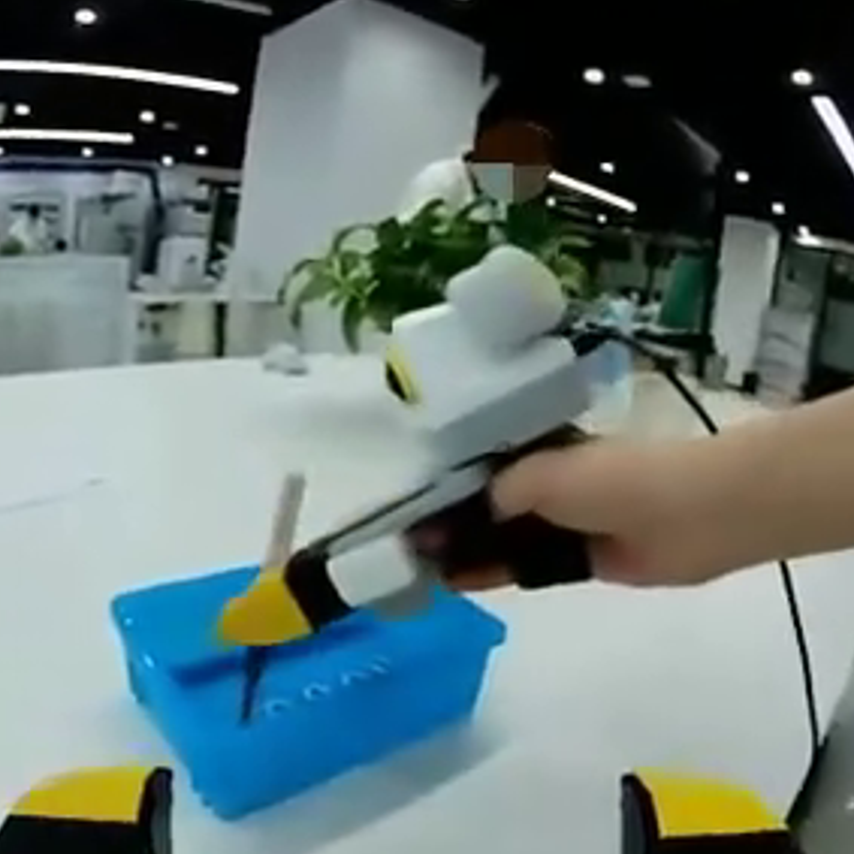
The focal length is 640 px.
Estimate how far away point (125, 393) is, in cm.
89.9
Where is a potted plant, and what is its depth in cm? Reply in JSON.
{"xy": [378, 270], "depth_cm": 77.8}
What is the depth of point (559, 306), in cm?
23.1
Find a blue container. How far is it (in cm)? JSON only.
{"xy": [363, 689], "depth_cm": 25.3}
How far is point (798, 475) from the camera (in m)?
0.183
